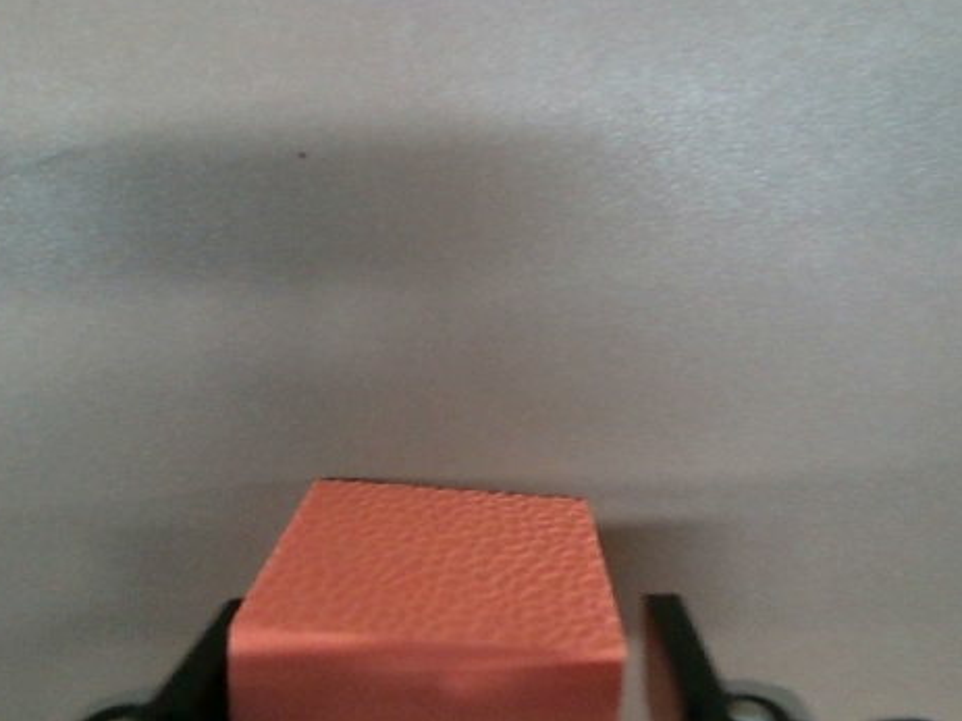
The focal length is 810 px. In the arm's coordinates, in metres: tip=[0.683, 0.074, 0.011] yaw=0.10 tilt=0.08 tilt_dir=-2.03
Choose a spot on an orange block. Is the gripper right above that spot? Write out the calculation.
Orange block: at (429, 641)
Where the gripper would land: (457, 620)
Gap right in the image: about 0.000 m
Gap up in the image: about 0.020 m (measured parallel to the ground, though from here the point appears below the landing spot)
Image right, in the arm's axes = (cos(yaw), sin(yaw)) = (cos(0.10), sin(0.10)) = (0.995, 0.100)
Image up, in the arm's axes = (-sin(yaw), cos(yaw)) = (-0.100, 0.995)
Move = gap right * image right + gap up * image up = 0.000 * (0.995, 0.100) + 0.020 * (-0.100, 0.995) = (-0.002, 0.020) m
Goal = tip + move = (0.683, 0.074) + (-0.002, 0.020) = (0.681, 0.094) m
Length of the move = sqrt((-0.002)^2 + 0.020^2) = 0.02010 m
Lined up (within 0.02 m)? 0.02010 >= 0.02, so no
